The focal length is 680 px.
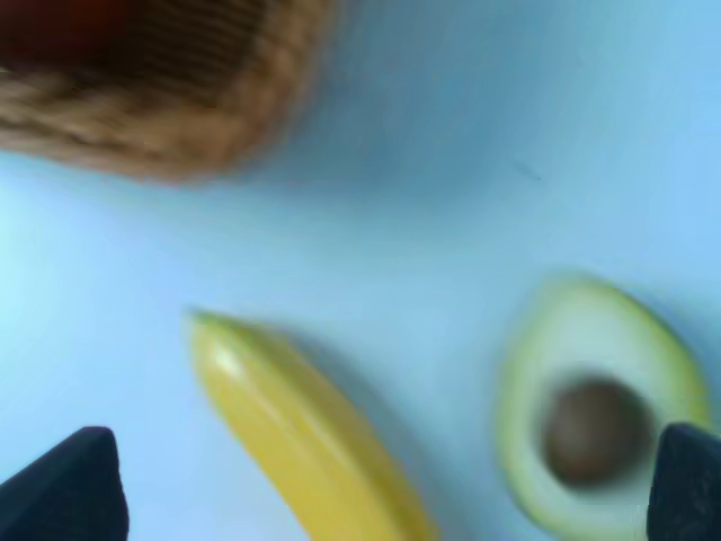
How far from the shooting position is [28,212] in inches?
10.75

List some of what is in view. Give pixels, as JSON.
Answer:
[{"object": "apple", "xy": [56, 23]}]

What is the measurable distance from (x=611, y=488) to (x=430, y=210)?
11.2 cm

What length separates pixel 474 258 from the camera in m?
0.254

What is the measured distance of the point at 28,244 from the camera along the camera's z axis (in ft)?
0.895

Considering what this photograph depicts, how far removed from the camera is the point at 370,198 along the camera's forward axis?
0.258 m

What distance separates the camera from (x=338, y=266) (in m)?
0.259

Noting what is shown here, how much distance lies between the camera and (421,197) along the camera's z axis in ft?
0.840

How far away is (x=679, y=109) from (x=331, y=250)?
0.135 meters

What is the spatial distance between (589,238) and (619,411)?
0.066 meters

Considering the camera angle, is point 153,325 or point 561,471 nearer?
point 561,471

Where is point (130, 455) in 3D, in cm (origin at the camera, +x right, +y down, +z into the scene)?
(-9.0, 7.1, 26.7)

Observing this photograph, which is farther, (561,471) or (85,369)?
(85,369)

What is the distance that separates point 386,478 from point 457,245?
87 mm

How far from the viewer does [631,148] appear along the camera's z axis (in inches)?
9.78

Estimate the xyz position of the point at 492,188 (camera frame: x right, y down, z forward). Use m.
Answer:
(0.048, -0.031, 0.253)

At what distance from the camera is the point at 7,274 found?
0.898ft
